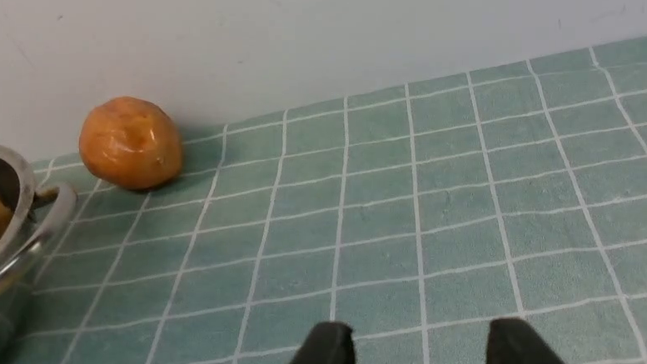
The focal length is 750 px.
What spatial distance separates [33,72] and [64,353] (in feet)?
0.831

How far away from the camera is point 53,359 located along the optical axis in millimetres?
407

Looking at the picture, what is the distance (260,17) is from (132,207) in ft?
0.527

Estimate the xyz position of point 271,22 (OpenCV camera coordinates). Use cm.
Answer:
(-3.7, -11.5, 54.8)

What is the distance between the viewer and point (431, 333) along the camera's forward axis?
353mm

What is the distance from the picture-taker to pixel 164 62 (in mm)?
569

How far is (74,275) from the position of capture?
469mm

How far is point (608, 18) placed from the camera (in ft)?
1.771

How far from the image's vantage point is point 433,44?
21.83 inches

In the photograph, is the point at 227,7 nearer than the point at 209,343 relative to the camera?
No

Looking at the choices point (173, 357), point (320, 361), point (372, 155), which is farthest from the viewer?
point (372, 155)

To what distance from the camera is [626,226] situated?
38.4cm

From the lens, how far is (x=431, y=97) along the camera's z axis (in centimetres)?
54.9

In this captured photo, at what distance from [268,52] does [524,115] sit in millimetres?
193

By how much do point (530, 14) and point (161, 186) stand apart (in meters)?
0.291

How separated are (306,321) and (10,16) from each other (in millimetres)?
329

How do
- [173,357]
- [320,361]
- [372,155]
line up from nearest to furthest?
[320,361]
[173,357]
[372,155]

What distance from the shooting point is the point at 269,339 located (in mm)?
377

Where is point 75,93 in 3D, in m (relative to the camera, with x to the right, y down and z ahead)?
(-0.187, -0.067, 0.587)

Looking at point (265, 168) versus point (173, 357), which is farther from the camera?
point (265, 168)

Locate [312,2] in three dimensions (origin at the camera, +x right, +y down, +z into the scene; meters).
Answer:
(-0.008, -0.128, 0.537)

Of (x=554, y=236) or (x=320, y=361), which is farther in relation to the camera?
(x=554, y=236)

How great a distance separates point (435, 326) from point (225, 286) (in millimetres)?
127
